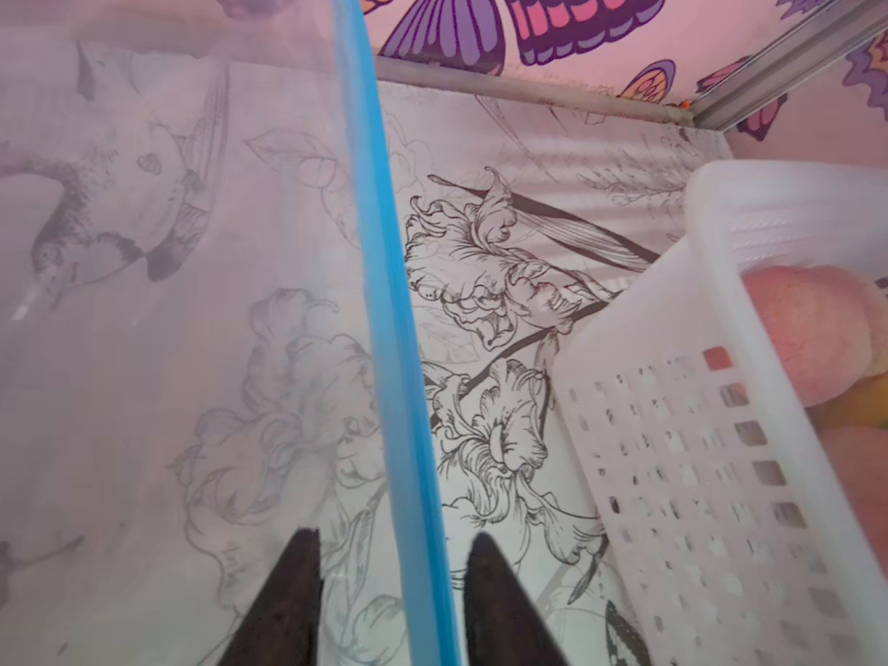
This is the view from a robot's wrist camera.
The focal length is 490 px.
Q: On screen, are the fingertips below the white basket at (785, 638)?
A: no
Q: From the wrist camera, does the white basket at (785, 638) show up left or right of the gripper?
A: right
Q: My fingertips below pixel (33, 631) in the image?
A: no
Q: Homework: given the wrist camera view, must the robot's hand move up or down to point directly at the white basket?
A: down
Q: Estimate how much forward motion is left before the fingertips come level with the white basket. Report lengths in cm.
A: 1.8
